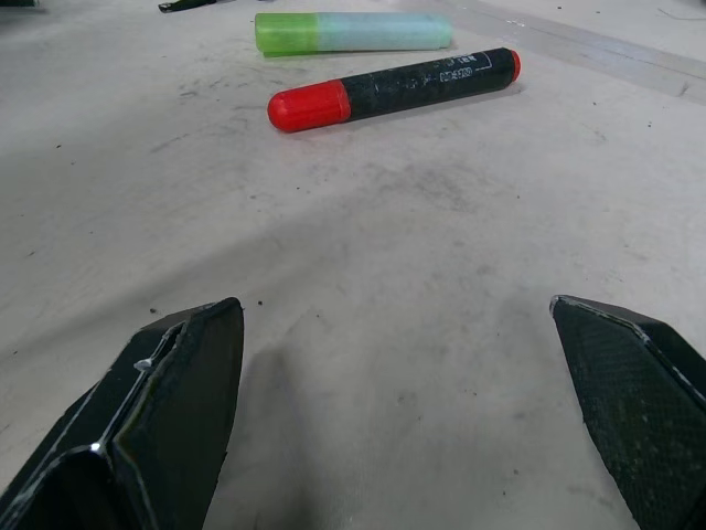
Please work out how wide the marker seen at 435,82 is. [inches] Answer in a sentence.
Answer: The breadth of the marker seen at 435,82 is about 0.7 inches.
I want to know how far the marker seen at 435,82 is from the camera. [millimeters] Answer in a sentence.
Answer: The depth of the marker seen at 435,82 is 190 millimeters.
